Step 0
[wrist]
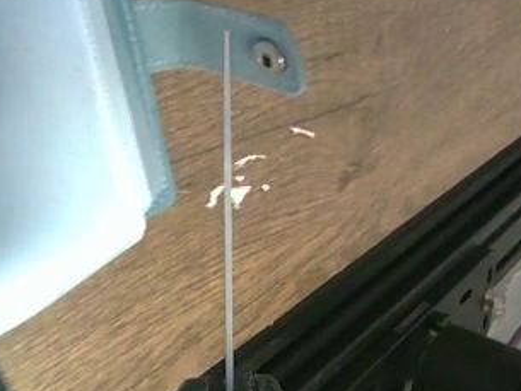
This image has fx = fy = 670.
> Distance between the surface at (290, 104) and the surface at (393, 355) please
161 millimetres
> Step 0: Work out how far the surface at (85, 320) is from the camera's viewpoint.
198 millimetres
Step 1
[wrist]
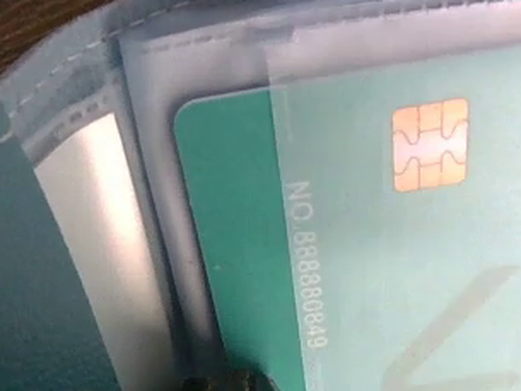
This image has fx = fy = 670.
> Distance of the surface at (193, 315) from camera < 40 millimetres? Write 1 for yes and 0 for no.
0
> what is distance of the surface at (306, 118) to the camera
73 millimetres
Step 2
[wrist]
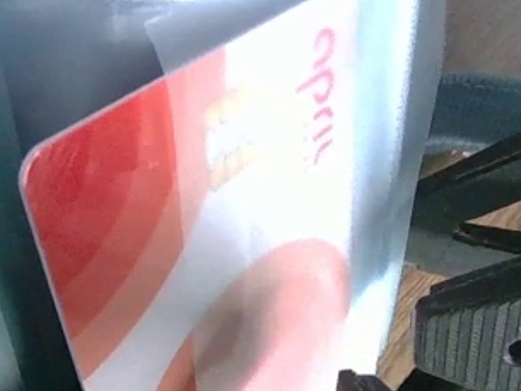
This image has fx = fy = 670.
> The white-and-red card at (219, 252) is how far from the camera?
83 millimetres
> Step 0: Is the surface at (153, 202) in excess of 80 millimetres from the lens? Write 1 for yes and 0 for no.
1
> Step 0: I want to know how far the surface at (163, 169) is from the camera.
196 millimetres
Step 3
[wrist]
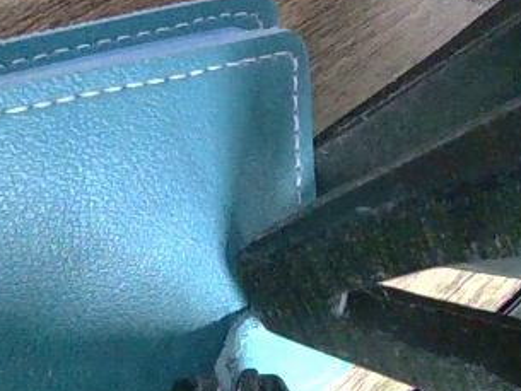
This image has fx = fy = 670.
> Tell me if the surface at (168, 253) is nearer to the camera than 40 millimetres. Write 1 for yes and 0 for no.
0
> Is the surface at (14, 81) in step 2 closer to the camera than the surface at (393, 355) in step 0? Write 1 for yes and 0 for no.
1
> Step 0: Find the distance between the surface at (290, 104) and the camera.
251 millimetres
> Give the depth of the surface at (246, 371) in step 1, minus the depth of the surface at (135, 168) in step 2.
24 millimetres
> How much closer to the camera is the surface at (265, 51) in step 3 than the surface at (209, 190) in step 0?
133 millimetres
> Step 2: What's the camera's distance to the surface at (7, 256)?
75 millimetres
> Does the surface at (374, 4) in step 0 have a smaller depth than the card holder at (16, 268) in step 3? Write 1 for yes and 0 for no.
0
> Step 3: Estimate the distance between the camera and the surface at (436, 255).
74 millimetres
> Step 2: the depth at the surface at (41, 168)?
60 millimetres
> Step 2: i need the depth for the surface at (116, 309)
74 millimetres
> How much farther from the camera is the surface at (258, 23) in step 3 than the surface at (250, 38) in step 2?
30 millimetres
